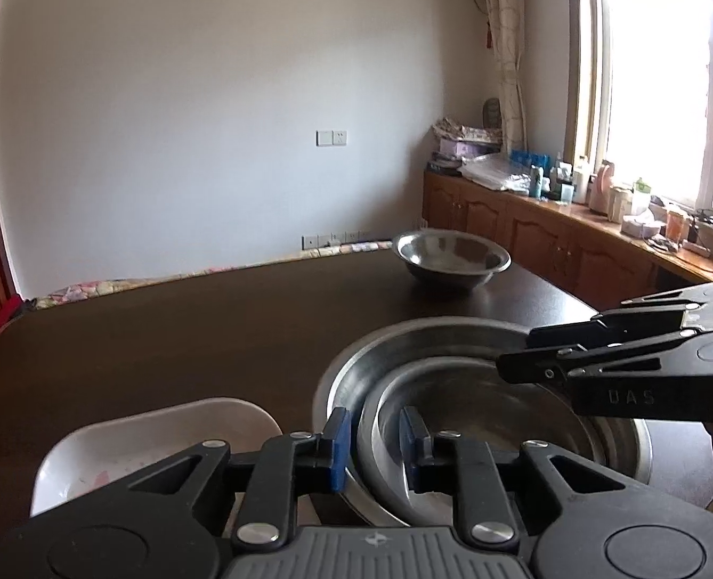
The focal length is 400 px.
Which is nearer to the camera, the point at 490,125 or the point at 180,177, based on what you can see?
the point at 180,177

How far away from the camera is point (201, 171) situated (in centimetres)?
181.8

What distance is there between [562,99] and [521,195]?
1.949 feet

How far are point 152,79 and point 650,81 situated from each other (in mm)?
2289

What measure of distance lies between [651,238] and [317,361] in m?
1.285

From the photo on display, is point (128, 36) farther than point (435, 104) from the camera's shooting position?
No

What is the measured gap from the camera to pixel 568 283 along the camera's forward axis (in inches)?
53.10

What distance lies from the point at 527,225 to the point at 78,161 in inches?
83.55

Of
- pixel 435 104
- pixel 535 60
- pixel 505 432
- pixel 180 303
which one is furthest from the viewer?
pixel 435 104

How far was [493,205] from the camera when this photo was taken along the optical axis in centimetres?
170.7

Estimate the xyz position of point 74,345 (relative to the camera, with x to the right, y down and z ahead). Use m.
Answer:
(-0.269, 0.046, 0.306)

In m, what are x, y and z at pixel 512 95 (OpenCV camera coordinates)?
(0.784, -1.029, 1.778)

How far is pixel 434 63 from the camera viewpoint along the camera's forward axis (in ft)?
6.427

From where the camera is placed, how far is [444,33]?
1.895 metres

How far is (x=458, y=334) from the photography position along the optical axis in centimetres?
20.9

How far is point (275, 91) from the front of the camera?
5.859 ft

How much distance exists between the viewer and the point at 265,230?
6.734 ft

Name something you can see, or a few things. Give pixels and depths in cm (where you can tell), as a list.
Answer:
- white dish (161,446): 19.4 cm
- wooden cabinet (534,227): 148.9 cm
- big metal bowl (353,370)
- smaller metal bowl (481,414): 20.1 cm
- dark wooden table (161,339): 32.0 cm
